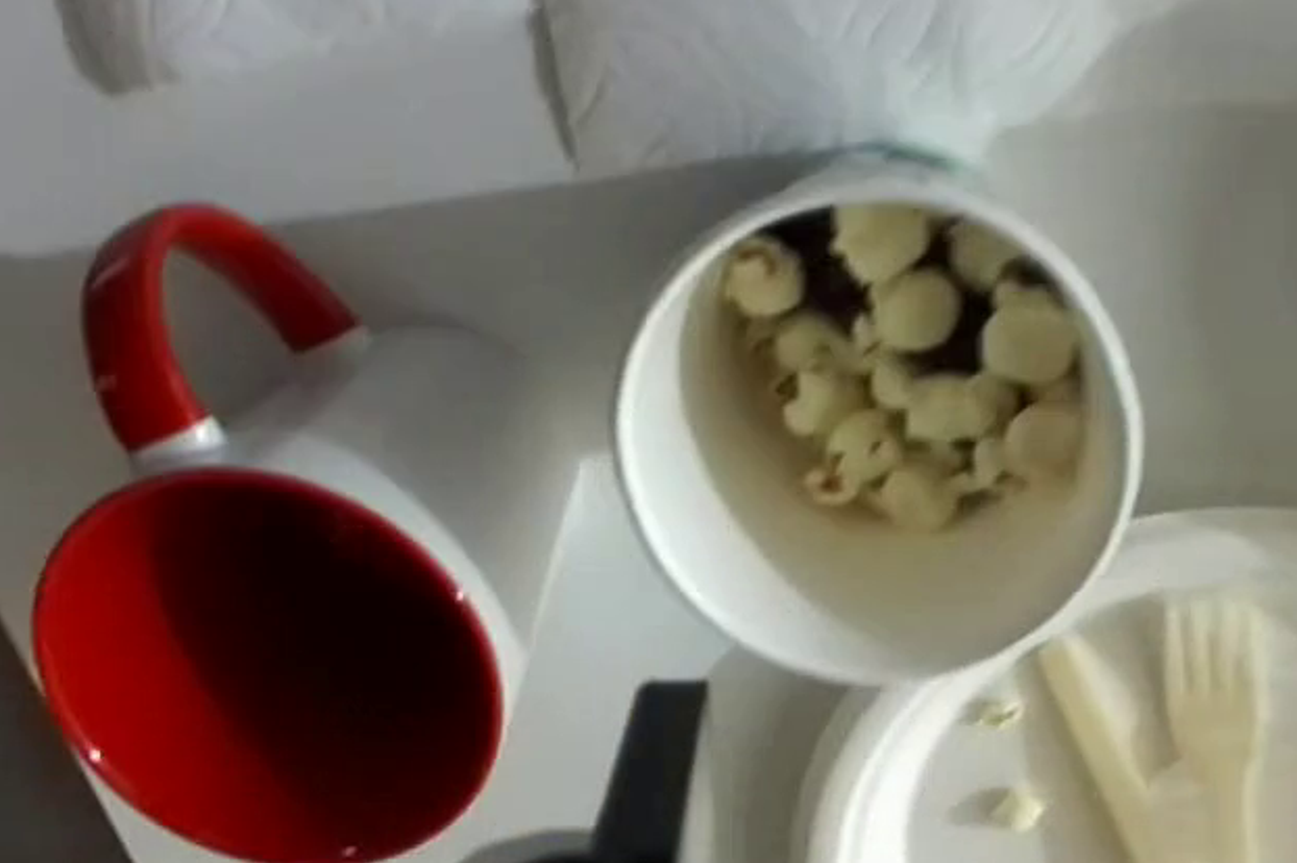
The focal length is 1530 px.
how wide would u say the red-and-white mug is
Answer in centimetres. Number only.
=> 7.8
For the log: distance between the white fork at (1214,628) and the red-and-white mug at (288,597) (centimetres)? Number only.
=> 22.2
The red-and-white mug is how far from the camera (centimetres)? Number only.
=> 34.5
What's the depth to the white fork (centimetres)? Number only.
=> 38.3
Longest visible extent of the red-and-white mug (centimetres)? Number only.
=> 12.3
